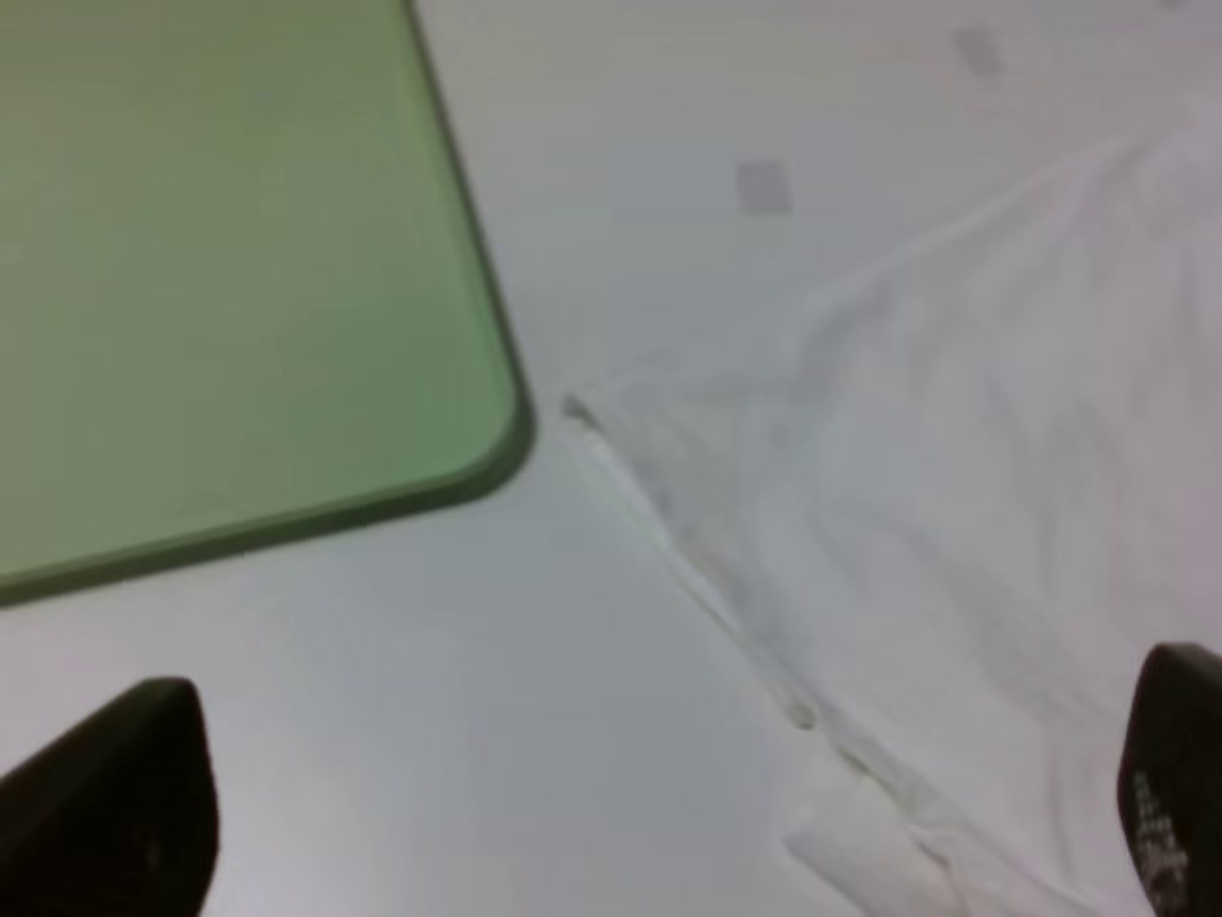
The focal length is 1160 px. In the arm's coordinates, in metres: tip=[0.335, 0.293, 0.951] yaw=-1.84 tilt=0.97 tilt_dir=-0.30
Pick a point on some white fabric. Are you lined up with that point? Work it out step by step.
White fabric: pixel (936, 486)
Where the gripper would land, going straight down: below the image
Gap right in the image ≈ 0.115 m
Gap up in the image ≈ 0.165 m
Image right, in the arm's axes = (cos(yaw), sin(yaw)) = (cos(-1.84), sin(-1.84)) = (-0.266, -0.964)
Image up, in the arm's axes = (-sin(yaw), cos(yaw)) = (0.964, -0.266)
Move = gap right · image right + gap up · image up = 0.115 · (-0.266, -0.964) + 0.165 · (0.964, -0.266) = (0.128, -0.155) m
Goal = tip + move = (0.335, 0.293) + (0.128, -0.155) = (0.463, 0.138) m
Distance to move = √(0.128² + (-0.155)²) = 0.201 m
Lined up (within 0.02 m)? 0.201 ≥ 0.02, so no
